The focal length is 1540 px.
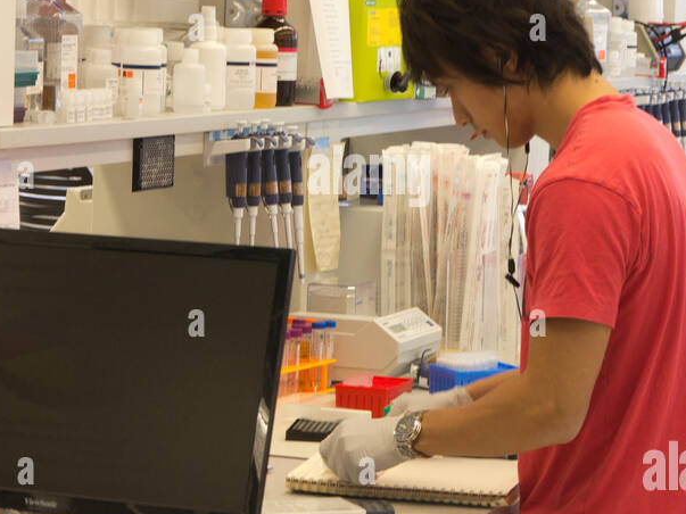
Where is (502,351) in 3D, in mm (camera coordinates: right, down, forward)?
(305, 182, 2956)

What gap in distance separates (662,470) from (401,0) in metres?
0.69

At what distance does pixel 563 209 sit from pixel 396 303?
1.22 meters

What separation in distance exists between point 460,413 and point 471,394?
28 cm

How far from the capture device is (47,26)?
2.25 metres

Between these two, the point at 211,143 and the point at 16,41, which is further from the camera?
the point at 211,143

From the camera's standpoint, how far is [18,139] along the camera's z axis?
2.07 meters

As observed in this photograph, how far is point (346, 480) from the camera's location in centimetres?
210

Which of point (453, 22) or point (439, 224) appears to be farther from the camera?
point (439, 224)

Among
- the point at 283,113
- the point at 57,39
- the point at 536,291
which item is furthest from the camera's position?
the point at 283,113

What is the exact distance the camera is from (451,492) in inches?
83.0

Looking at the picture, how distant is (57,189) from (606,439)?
3468mm

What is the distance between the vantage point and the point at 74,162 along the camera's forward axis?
2235 millimetres

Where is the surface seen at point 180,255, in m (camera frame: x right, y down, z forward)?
(-0.18, 0.00, 1.73)

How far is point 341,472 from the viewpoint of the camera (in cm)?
208

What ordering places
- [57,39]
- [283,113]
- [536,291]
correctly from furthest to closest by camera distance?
[283,113] > [57,39] > [536,291]

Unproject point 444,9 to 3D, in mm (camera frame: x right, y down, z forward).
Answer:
(128, -312, 1940)

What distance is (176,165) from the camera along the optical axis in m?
2.97

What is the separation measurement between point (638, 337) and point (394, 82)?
1261 millimetres

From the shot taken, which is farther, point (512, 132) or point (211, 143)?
point (211, 143)

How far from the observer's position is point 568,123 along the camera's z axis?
195 cm

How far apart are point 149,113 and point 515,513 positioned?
83 cm

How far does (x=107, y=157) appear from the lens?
2.28 metres
